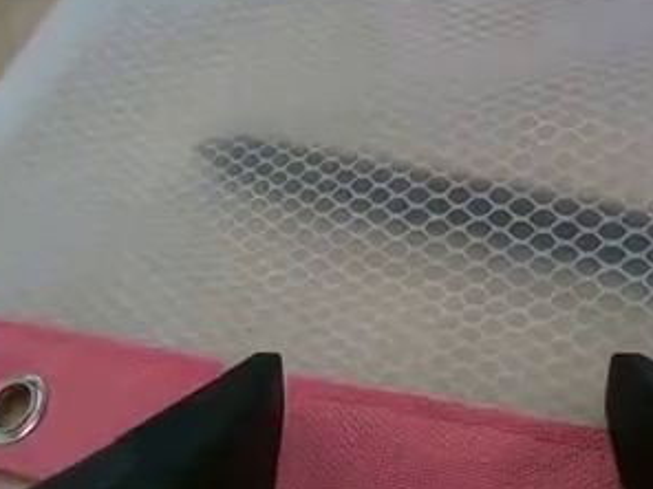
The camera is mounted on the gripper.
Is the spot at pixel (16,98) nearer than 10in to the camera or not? Yes.
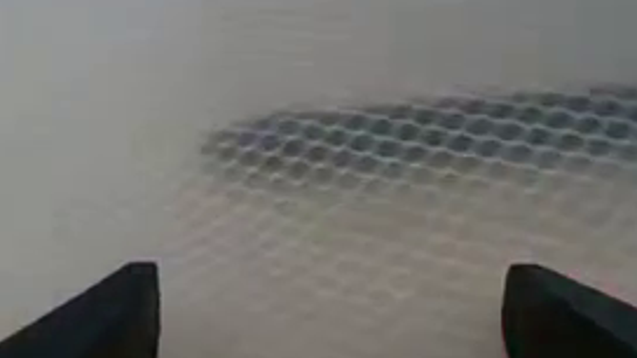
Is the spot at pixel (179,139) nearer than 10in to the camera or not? Yes.
